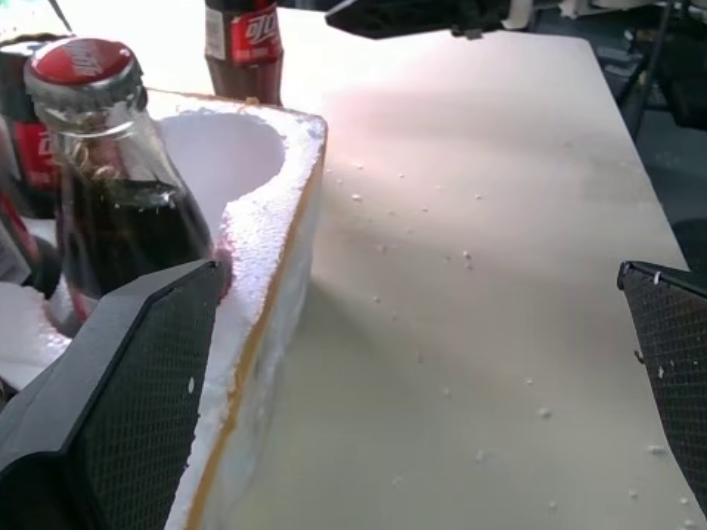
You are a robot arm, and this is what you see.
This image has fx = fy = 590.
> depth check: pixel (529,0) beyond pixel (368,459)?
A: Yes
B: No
A
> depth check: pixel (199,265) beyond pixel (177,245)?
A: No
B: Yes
A
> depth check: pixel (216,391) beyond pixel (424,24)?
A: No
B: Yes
A
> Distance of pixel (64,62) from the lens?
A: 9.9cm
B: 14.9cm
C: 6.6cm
B
